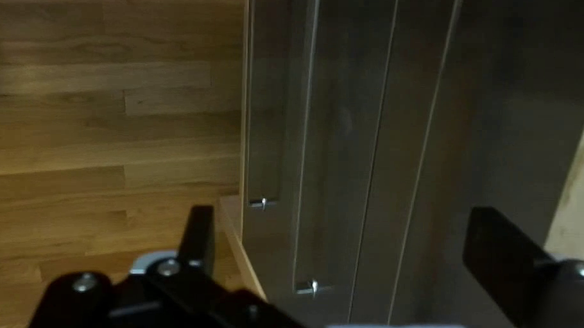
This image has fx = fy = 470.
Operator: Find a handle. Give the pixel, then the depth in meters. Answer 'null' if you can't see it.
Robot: (314, 287), 0.592 m
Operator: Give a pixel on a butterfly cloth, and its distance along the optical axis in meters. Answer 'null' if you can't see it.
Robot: null
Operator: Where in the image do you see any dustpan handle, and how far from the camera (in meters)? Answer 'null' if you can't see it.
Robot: null
